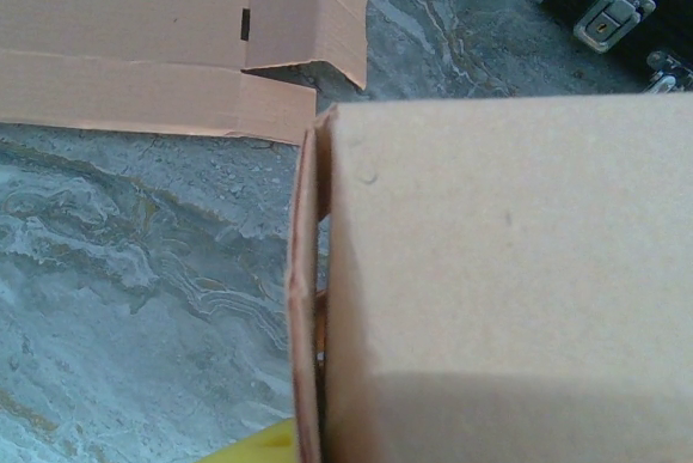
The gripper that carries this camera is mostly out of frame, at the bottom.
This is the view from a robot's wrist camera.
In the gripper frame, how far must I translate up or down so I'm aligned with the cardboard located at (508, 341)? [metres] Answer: up: 0.044
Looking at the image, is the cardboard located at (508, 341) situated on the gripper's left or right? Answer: right
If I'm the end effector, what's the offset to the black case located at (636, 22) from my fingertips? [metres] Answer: right: 0.176, up: 0.085, forward: 0.229
